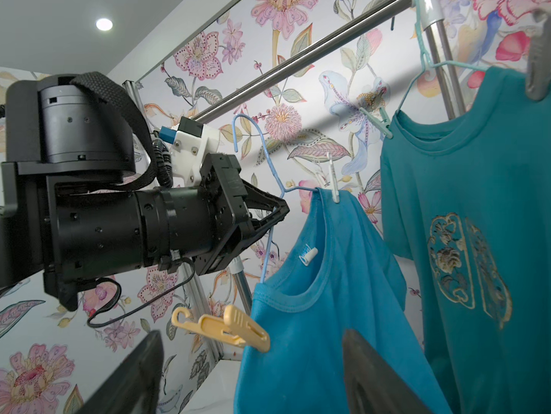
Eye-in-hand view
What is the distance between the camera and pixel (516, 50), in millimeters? It's about 486 mm away.
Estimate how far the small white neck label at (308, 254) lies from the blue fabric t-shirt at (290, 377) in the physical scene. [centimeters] Around 11.8 cm, point to point.
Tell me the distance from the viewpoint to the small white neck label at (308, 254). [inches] Somewhere near 11.6 in.
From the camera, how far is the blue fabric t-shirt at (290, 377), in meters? Maybe 0.210 m.
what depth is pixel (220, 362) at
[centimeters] Maybe 86.7 cm.
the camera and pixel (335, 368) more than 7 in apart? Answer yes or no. Yes.
